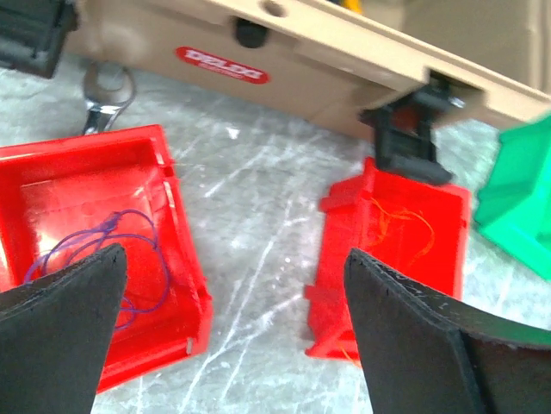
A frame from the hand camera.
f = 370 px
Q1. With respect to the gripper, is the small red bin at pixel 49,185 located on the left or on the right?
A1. left

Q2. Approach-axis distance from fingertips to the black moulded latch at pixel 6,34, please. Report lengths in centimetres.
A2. ~9.6 centimeters

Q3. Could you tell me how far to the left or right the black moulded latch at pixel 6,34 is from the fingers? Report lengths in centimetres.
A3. 11.3 centimeters left

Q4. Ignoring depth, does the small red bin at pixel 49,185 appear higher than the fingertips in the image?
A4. yes

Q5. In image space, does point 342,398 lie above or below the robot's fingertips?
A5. below

